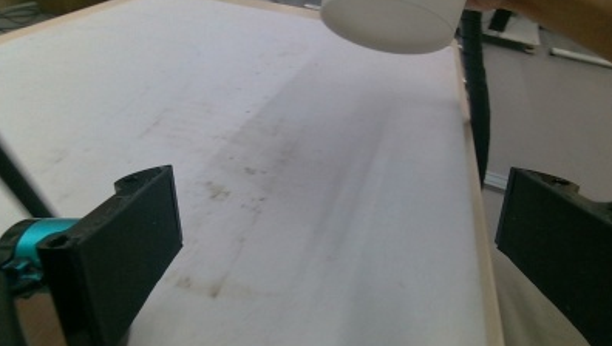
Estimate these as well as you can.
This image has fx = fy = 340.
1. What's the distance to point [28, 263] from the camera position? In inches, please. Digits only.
2.9
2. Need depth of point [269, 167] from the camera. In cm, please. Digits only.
25.6
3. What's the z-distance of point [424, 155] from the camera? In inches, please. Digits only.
11.3
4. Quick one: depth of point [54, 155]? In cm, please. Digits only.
24.3
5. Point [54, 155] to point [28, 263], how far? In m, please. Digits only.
0.212
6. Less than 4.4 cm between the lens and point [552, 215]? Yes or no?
no
